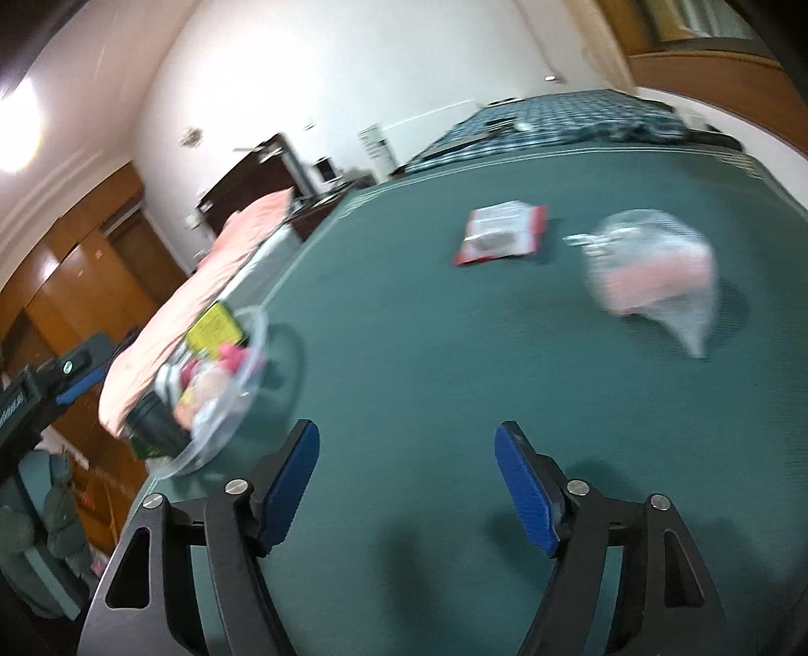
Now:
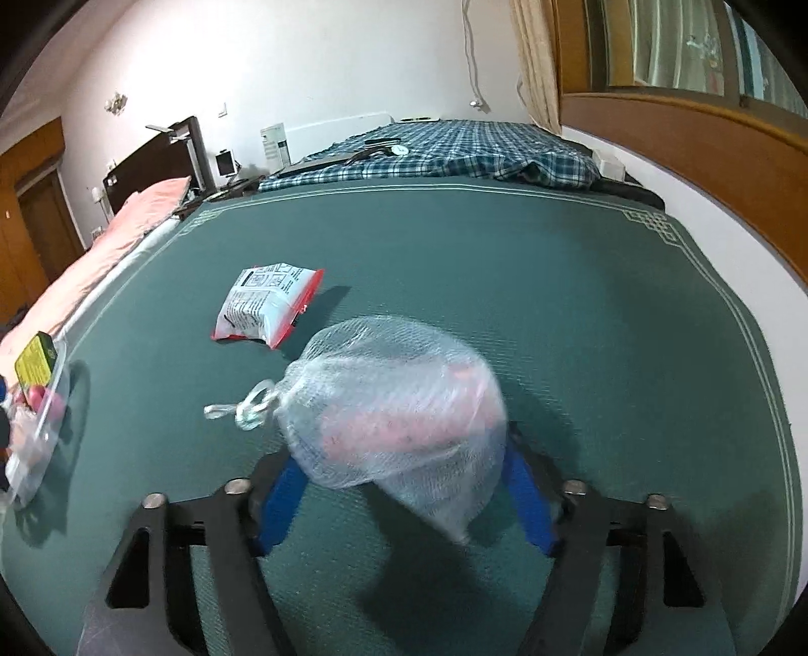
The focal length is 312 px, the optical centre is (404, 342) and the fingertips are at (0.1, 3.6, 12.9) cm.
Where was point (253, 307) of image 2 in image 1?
[505, 229]
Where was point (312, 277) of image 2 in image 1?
[538, 211]
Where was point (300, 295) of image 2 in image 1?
[536, 221]
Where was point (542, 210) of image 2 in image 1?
[659, 161]
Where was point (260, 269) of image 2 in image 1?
[489, 207]
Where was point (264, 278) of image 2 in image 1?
[501, 211]
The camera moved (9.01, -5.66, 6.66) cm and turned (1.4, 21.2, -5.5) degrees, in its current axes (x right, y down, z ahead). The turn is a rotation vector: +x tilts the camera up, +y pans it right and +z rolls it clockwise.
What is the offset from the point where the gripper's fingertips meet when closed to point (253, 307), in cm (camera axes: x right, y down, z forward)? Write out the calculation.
In image 1: (505, 229)
Lens distortion: too large to triangulate
Depth by eye: about 17.0 cm
Right of the camera: about -9.0 cm
Down from the camera: about -2.1 cm
From the fingertips = (right, down, depth) - fingertips = (-9.0, -2.1, 17.0) - (0.1, 3.6, 12.9) = (-9.1, -5.7, 4.1) cm
Between the fingers? no
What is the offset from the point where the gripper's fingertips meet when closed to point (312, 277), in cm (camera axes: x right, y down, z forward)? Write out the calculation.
In image 1: (538, 211)
Lens distortion: too large to triangulate
Depth by eye: about 19.5 cm
Right of the camera: about -6.0 cm
Down from the camera: about -4.2 cm
From the fingertips = (right, down, depth) - fingertips = (-6.0, -4.2, 19.5) - (0.1, 3.6, 12.9) = (-6.1, -7.8, 6.6) cm
Between the fingers? no
